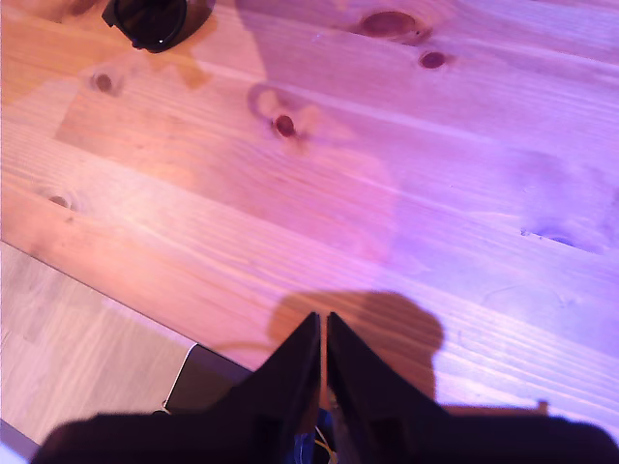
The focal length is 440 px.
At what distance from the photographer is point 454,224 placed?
0.820 feet

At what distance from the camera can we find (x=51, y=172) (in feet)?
1.098

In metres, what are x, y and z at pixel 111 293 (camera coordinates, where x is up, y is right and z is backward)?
(-0.040, -0.138, -0.297)

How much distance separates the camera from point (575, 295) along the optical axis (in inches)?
8.91

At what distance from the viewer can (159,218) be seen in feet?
0.987

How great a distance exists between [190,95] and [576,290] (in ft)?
0.906

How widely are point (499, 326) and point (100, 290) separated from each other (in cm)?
25.4

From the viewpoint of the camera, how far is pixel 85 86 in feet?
1.137

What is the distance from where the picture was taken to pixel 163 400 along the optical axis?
0.270 metres

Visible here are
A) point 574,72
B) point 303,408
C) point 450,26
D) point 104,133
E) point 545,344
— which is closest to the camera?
point 303,408

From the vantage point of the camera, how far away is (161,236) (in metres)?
0.297

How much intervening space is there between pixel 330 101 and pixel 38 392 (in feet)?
0.902

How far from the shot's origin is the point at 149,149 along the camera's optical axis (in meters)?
0.317

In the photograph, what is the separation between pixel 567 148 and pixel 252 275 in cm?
19.6

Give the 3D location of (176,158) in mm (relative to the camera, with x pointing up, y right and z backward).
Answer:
(54, -98, -309)

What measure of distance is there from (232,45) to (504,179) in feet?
0.689

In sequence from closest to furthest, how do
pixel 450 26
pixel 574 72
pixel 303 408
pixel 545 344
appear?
pixel 303 408 → pixel 545 344 → pixel 574 72 → pixel 450 26

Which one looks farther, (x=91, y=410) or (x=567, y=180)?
(x=91, y=410)

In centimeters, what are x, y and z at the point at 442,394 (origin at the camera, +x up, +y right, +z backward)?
(-8.4, 6.7, -23.1)

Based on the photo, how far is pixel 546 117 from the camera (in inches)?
9.87

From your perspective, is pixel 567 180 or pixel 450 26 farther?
pixel 450 26

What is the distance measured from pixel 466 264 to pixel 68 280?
0.266 m

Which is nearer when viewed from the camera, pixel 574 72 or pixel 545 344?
pixel 545 344
